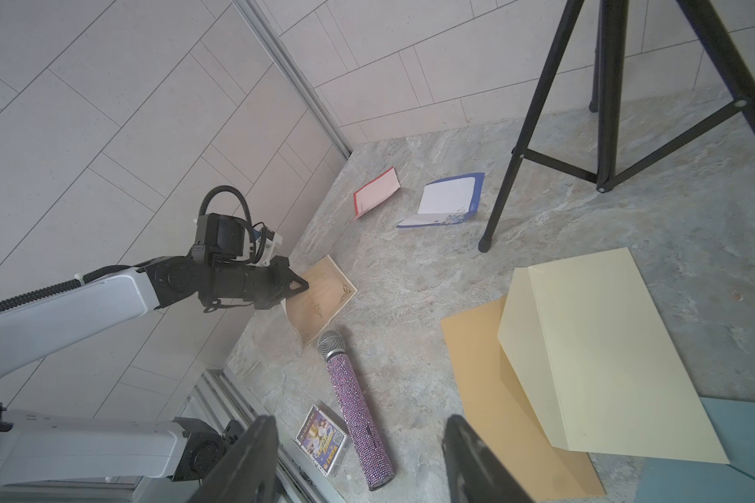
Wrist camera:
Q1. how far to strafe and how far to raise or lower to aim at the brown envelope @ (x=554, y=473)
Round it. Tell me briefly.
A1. Move 8 inches to the right and 9 inches down.

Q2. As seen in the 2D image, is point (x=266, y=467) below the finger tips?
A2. Yes.

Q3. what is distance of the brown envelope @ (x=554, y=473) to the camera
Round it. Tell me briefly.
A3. Somewhere near 12 inches.

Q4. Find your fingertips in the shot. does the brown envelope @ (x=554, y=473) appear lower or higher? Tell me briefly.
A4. In the shot, the brown envelope @ (x=554, y=473) appears lower than the fingertips.

